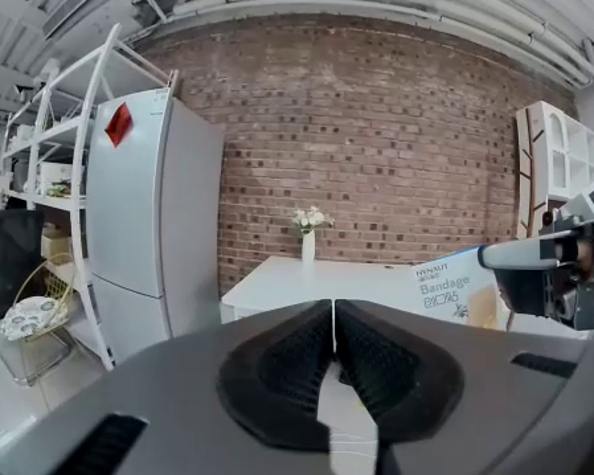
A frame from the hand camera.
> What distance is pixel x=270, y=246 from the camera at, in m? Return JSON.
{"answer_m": 1.33}
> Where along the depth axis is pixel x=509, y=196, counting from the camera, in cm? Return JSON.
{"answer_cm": 99}
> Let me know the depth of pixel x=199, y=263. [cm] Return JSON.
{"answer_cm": 113}
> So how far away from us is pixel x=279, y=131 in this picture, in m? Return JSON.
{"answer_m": 1.19}
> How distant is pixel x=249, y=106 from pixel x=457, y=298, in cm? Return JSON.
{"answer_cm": 148}
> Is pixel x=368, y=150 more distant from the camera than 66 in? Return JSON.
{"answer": false}
